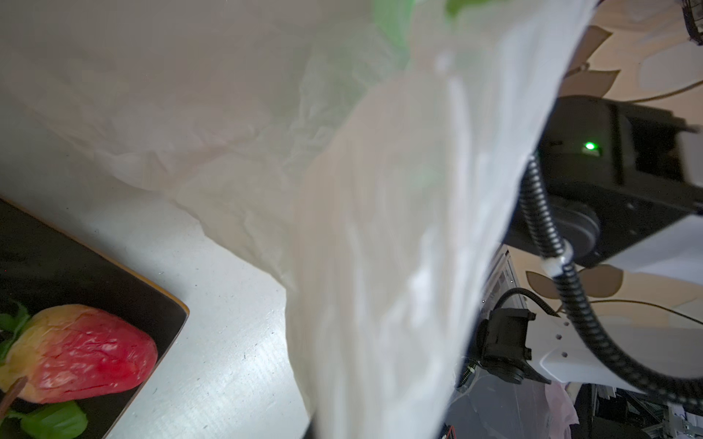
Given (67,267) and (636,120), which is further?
(67,267)

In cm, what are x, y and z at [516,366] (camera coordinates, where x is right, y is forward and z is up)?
(21.9, 32.4, -18.2)

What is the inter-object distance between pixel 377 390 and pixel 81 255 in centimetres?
22.8

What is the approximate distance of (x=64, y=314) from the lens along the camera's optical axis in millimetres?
152

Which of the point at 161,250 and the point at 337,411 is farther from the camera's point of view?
the point at 161,250

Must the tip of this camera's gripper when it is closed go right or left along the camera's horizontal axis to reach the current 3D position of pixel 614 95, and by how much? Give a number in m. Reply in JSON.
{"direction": "right", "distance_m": 0.435}

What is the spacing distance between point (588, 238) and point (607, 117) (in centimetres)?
6.1

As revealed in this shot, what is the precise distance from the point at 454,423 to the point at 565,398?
1.379 feet

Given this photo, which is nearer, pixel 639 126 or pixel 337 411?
pixel 337 411

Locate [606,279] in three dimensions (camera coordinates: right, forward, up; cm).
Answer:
(54.0, 51.8, -11.9)

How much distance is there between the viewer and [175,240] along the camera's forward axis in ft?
0.74

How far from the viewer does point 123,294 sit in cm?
18.7

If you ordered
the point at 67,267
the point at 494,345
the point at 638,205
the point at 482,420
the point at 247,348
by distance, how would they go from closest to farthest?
the point at 638,205 < the point at 67,267 < the point at 247,348 < the point at 494,345 < the point at 482,420

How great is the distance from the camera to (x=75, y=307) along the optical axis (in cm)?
16.0

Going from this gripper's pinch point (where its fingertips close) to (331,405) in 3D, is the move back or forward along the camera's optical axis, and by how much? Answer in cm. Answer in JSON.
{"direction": "back", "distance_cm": 2.9}

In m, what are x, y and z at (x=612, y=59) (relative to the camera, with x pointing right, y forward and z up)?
(0.417, 0.391, 0.239)

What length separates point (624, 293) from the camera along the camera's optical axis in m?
0.51

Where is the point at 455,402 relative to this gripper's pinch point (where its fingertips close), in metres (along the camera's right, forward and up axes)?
(0.186, 0.340, -0.253)

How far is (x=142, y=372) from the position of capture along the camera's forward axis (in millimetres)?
177

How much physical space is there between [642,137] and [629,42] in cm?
44.2

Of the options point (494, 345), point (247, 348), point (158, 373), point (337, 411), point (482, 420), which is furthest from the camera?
point (482, 420)

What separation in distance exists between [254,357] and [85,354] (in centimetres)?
13.4

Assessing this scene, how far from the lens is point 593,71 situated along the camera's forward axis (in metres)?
0.41

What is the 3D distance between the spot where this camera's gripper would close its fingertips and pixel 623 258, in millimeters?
145

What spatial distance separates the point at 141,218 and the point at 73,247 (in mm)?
46

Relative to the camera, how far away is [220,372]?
0.24 m

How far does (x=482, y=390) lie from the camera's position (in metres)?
0.49
